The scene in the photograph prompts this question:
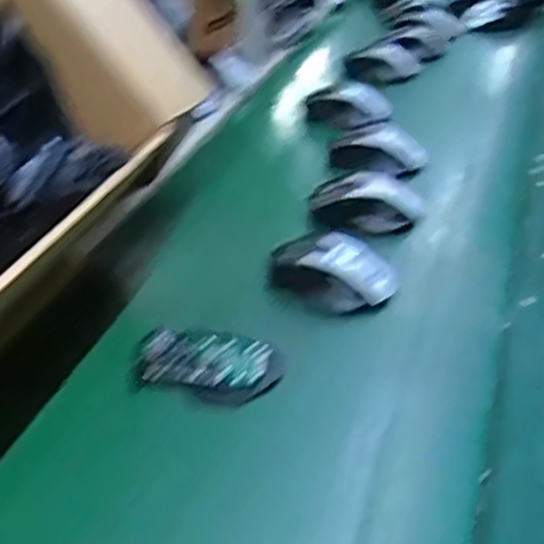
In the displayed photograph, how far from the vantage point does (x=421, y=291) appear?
24.90 inches

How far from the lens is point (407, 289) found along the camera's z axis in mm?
629

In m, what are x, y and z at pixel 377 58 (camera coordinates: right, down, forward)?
(0.159, -0.319, 1.108)

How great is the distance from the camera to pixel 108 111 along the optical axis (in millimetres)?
666

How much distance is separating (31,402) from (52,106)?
311 millimetres

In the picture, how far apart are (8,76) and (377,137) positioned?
0.402 metres

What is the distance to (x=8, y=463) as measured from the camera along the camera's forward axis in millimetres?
541

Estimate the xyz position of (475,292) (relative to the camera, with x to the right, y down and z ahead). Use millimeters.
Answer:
(181, 19, 643)

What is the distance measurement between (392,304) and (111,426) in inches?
10.09

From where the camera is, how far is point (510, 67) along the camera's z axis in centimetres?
136.0

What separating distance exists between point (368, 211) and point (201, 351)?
24.9 centimetres

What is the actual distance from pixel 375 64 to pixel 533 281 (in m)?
0.570

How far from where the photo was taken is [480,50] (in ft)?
4.486

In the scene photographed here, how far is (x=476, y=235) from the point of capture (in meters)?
0.725

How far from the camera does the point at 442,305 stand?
62.7 centimetres

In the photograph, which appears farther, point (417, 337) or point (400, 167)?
point (400, 167)

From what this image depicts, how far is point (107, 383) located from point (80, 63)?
11.30 inches

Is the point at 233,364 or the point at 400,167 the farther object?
the point at 400,167

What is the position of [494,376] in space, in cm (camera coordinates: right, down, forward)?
(18.2, 8.6, 58.7)

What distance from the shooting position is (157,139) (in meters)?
0.620
